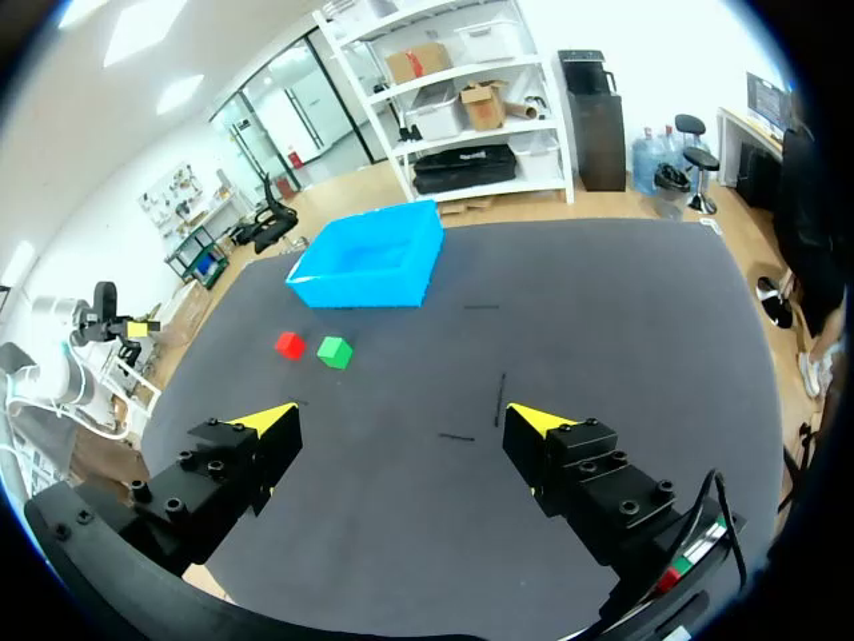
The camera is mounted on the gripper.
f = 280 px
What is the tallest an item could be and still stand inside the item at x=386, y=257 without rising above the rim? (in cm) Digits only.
7.0

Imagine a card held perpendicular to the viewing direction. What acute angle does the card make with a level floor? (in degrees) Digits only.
43

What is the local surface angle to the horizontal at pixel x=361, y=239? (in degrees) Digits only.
83

